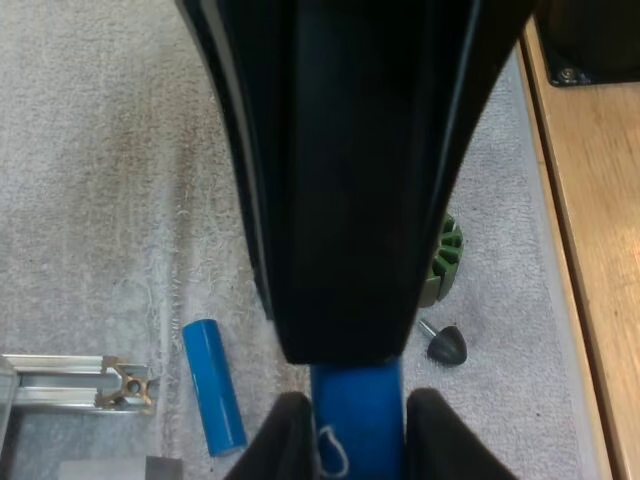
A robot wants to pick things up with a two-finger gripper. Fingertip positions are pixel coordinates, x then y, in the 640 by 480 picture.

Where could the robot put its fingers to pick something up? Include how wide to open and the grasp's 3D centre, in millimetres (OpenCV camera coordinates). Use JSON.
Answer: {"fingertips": [[176, 401], [254, 373]], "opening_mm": 40, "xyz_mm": [-58, 68, 303]}

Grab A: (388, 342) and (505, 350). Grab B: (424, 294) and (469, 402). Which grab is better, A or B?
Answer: A

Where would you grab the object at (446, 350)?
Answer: [[384, 348], [508, 348]]

